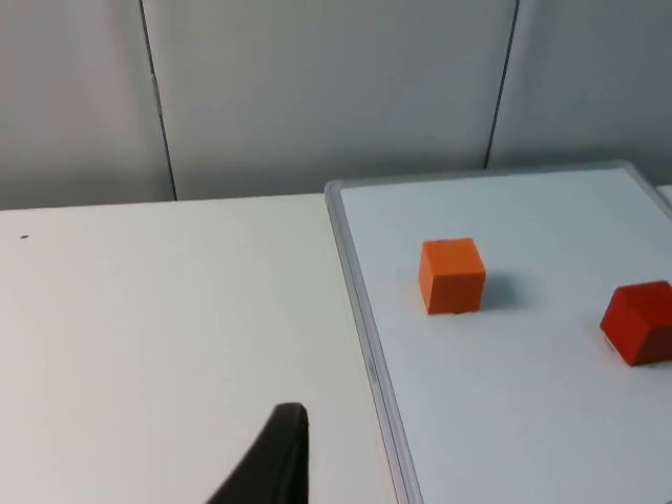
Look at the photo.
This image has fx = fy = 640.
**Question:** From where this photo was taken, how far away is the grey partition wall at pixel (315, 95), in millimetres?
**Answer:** About 747 millimetres from the camera.

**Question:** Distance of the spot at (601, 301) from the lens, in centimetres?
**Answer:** The camera is 63.0 centimetres from the spot at (601, 301).

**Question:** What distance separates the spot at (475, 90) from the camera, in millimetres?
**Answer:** 764 millimetres from the camera.

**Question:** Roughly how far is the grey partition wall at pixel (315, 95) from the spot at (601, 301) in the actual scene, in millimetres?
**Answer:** That's roughly 383 millimetres.

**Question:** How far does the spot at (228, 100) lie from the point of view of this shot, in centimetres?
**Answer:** About 74.0 centimetres.

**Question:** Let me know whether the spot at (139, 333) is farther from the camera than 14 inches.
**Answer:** Yes

